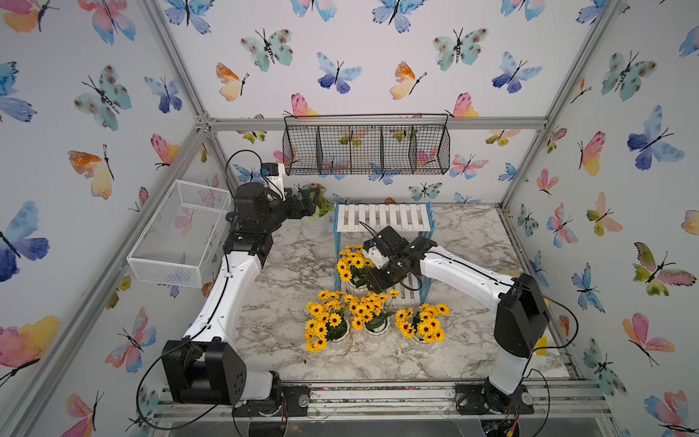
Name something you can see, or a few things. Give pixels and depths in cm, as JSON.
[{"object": "aluminium base rail", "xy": [386, 399], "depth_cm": 76.6}]
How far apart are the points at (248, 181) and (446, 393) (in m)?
1.061
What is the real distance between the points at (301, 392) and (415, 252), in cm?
51.5
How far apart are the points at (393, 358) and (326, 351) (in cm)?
20.3
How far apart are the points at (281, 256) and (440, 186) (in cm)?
73.3
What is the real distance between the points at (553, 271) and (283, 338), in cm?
98.0
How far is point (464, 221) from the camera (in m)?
1.178
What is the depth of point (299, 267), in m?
1.030
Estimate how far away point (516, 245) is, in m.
1.136
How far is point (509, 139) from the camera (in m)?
1.027
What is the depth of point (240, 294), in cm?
49.1
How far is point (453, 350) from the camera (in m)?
0.844
